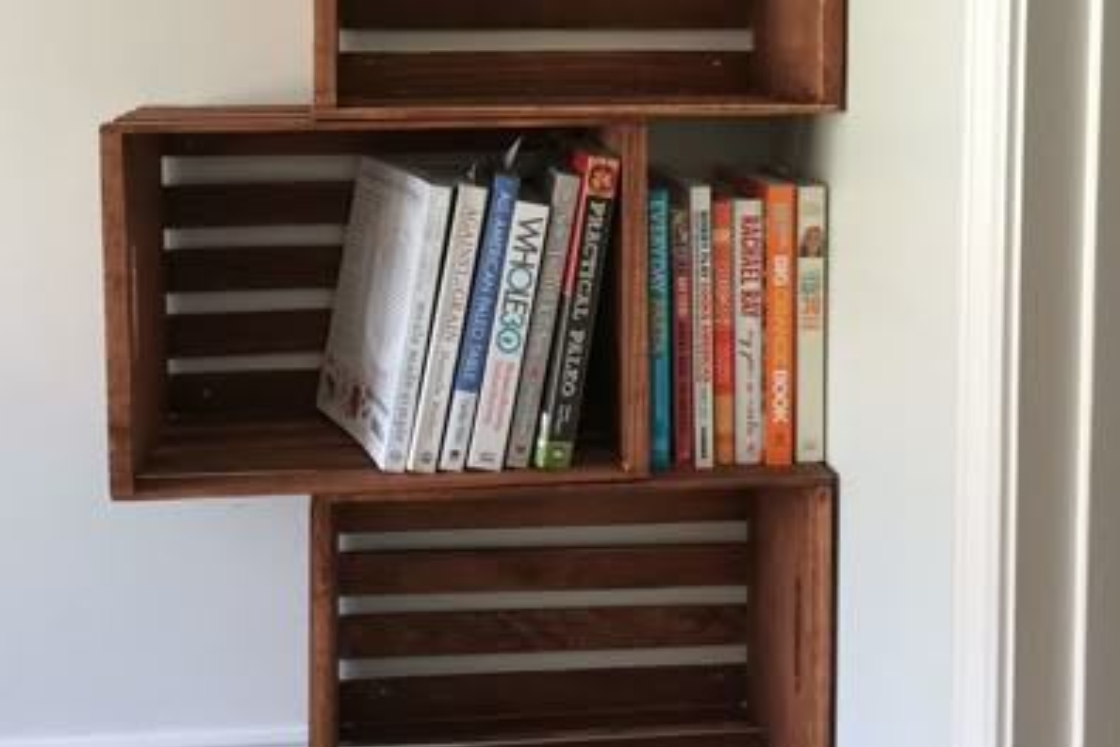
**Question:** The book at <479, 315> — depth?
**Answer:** 1.78 meters

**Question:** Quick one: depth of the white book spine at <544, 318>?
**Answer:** 1.79 meters

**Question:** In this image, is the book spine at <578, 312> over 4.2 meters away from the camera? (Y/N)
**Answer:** N

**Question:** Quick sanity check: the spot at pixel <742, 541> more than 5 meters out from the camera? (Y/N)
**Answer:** N

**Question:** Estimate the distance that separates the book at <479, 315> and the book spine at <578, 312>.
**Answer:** 0.08 meters

